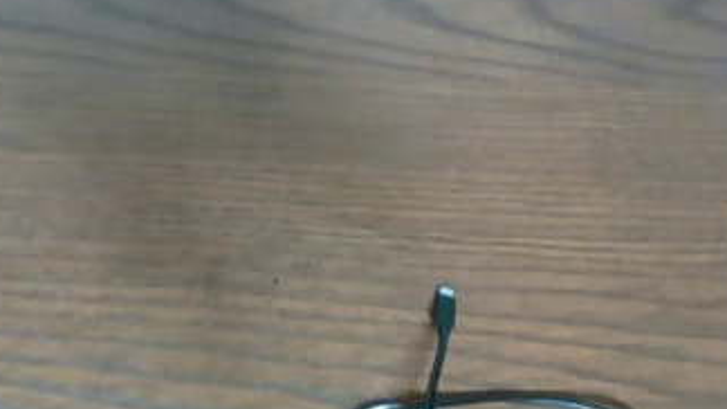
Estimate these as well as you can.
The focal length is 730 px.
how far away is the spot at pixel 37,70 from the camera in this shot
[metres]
0.382m
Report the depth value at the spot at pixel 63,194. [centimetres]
36.4cm
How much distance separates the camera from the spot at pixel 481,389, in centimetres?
38.7cm
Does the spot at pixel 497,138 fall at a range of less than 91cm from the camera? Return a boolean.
true
